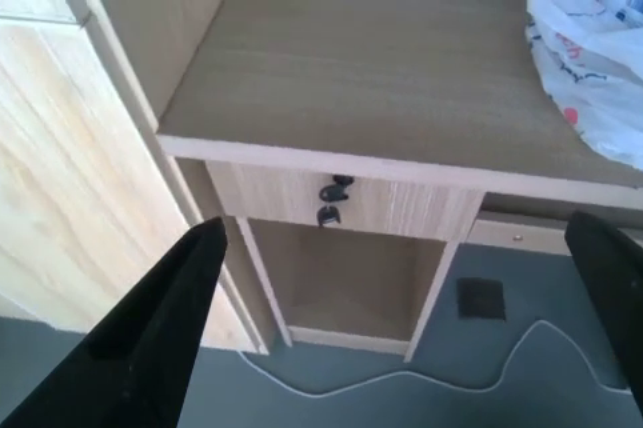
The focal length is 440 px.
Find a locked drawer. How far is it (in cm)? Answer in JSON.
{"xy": [372, 206], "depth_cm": 47.6}
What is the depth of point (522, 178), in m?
0.393
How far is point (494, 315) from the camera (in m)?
1.067
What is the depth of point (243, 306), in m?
0.741
